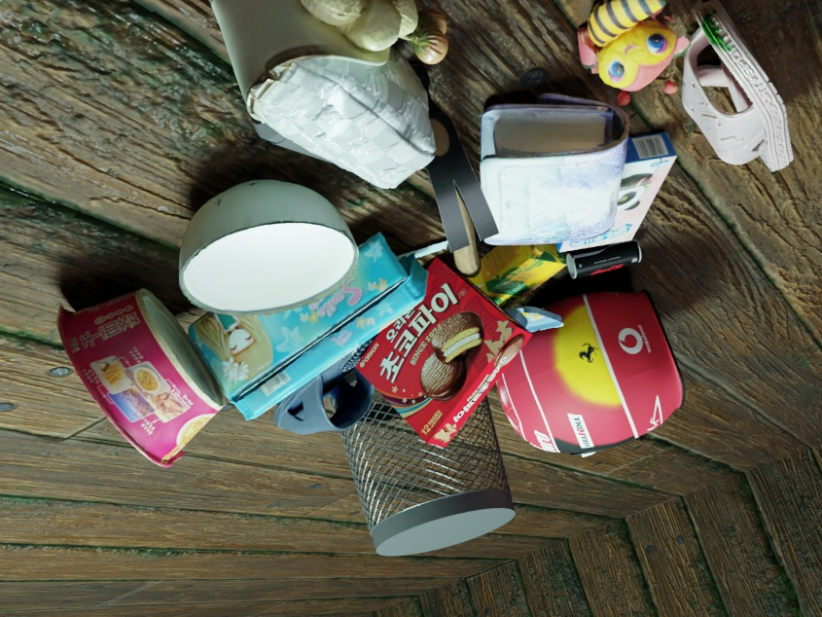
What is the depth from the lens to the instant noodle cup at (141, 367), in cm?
85.5
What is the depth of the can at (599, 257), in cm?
103.5
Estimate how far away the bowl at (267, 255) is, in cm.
77.8
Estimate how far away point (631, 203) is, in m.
0.892
